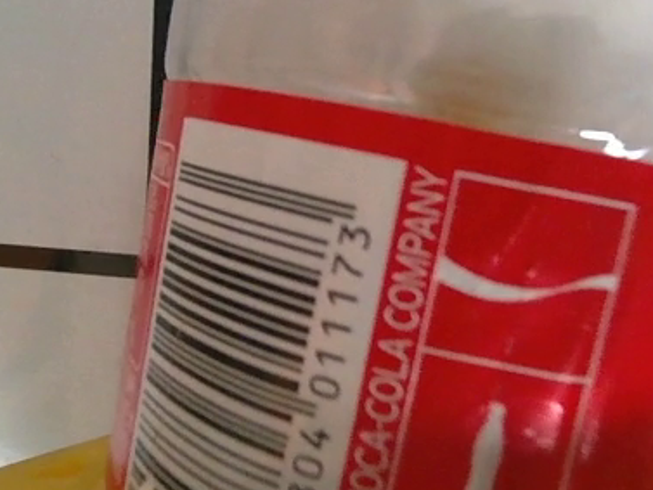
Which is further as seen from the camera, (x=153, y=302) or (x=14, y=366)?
(x=14, y=366)

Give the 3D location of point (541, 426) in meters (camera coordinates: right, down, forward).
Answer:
(0.016, 0.014, 0.051)

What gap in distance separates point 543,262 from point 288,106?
23 millimetres

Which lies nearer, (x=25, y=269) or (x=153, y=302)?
(x=153, y=302)

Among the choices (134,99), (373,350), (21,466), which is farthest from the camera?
(134,99)

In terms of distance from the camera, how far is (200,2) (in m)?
0.104

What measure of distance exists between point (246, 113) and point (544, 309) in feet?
0.091

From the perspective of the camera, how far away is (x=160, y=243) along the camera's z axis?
0.206ft

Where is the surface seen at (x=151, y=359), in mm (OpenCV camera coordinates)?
(-16, 10, 63)

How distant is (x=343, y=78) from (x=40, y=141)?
0.165 ft

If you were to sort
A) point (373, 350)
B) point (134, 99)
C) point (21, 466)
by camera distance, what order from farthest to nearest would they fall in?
1. point (134, 99)
2. point (21, 466)
3. point (373, 350)

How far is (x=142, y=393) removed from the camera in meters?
0.064

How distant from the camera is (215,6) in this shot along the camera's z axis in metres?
0.104

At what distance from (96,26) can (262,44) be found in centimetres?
2.7

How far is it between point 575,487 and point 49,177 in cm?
9.3

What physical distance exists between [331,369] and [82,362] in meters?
0.076

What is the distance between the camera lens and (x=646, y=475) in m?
0.052

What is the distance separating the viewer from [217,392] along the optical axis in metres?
0.057

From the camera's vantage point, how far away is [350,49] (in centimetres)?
10.0

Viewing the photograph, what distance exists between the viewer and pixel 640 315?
5.0cm

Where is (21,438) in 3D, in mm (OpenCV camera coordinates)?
(-52, 33, 120)

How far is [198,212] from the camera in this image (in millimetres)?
58

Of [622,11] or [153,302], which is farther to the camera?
[622,11]
